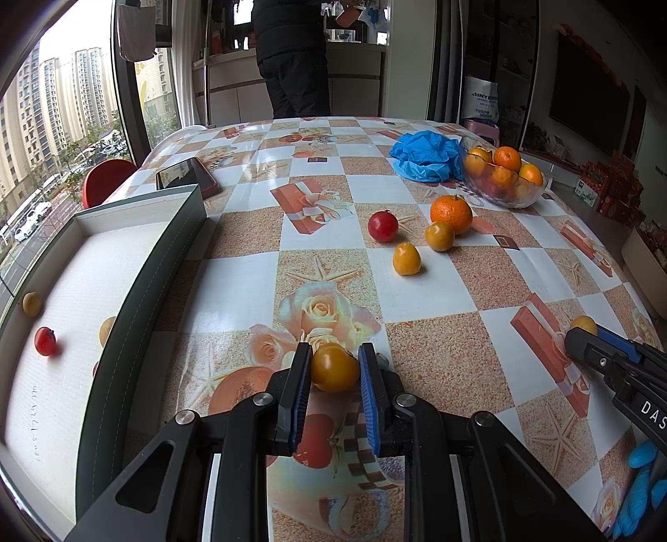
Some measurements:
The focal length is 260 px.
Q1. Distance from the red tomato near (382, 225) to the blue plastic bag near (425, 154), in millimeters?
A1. 163 mm

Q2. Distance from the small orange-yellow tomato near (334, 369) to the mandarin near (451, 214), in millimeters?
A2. 151 mm

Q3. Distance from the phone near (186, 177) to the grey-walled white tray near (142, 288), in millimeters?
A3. 224 mm

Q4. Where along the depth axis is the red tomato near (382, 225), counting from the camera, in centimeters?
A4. 18.0 cm

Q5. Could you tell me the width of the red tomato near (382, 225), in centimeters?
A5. 2.4 cm

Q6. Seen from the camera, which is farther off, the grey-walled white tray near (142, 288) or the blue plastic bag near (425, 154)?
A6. the blue plastic bag

